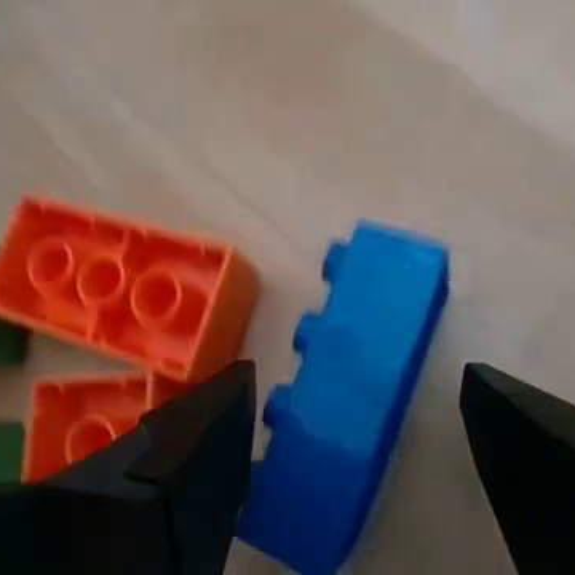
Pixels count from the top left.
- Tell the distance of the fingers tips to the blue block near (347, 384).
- 1.3 centimetres
